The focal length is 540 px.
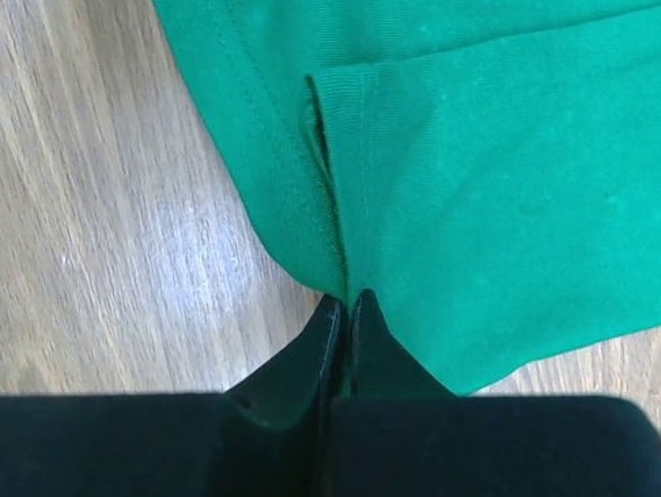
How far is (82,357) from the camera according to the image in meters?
0.198

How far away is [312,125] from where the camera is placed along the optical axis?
17.1 cm

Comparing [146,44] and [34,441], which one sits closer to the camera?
[34,441]

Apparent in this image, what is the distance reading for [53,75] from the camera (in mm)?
176

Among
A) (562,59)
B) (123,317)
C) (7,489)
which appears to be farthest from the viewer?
(123,317)

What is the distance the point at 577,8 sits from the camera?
0.169 m

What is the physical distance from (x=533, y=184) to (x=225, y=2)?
0.118 metres

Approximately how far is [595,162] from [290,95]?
0.107 m

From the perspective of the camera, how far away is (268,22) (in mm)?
166

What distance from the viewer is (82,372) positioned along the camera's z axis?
199 millimetres

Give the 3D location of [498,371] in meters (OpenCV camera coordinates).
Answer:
(0.063, 0.046, 0.197)

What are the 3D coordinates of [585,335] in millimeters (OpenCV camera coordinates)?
(97, 33, 196)

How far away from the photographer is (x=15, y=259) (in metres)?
0.189

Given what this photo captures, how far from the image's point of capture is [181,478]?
0.109 feet

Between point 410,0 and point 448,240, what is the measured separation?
8.0 cm

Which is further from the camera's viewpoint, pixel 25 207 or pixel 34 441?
pixel 25 207

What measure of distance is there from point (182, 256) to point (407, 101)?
0.093m

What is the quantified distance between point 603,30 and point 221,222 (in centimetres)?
14.4

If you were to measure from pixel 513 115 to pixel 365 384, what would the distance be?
0.126 meters

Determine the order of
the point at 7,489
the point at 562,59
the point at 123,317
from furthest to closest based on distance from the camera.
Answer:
the point at 123,317, the point at 562,59, the point at 7,489

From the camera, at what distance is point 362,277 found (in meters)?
0.175

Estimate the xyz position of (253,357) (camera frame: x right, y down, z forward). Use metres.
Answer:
(-0.028, 0.040, 0.199)
